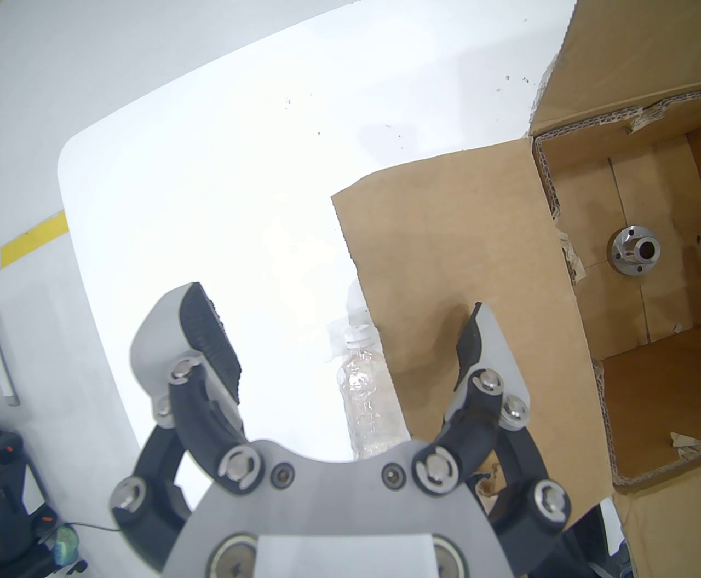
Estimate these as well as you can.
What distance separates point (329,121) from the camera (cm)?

30.7

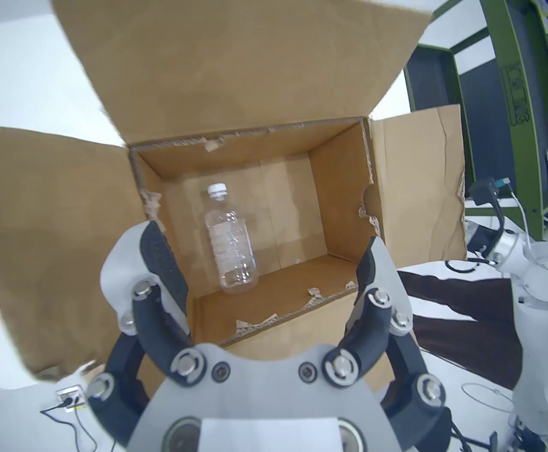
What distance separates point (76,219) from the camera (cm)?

13.9

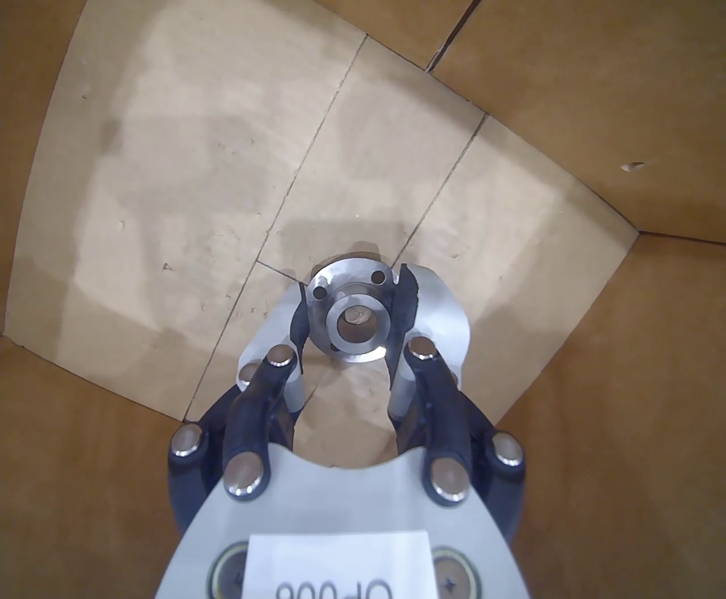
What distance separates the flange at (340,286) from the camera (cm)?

12.7

